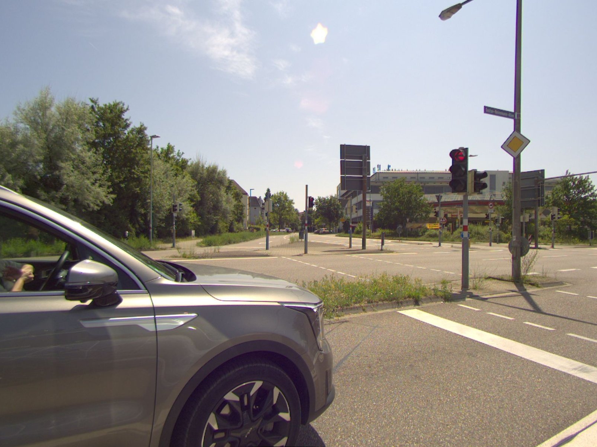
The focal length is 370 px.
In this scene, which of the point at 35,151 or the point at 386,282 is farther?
the point at 35,151

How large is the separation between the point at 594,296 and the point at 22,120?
26969 millimetres

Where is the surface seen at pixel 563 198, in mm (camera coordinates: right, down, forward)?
(40060, -3640, 57623)

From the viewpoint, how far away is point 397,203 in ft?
186

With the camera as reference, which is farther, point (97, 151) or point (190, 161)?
point (190, 161)

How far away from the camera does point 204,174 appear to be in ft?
143

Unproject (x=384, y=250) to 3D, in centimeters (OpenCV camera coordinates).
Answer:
(483, 148, 2091)

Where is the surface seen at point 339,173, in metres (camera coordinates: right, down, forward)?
(2.67, -3.23, 24.59)

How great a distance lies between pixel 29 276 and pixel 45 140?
2250 cm

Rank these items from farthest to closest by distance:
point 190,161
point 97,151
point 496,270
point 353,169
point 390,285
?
point 190,161 → point 353,169 → point 97,151 → point 496,270 → point 390,285

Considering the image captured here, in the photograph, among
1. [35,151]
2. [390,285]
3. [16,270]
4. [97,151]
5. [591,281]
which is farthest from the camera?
[97,151]

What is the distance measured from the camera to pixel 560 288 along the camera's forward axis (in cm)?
948

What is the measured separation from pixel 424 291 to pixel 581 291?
4300 millimetres

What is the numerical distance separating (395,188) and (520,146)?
156 ft

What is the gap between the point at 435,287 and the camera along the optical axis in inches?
339

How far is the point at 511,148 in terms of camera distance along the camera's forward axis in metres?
11.2

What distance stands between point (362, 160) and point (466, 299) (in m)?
17.9

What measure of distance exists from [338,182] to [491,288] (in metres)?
16.2

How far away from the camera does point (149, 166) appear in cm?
3045

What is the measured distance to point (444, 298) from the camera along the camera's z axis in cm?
782

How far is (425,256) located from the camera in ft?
58.9

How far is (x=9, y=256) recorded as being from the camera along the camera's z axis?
262 centimetres

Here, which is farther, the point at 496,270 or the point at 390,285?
the point at 496,270
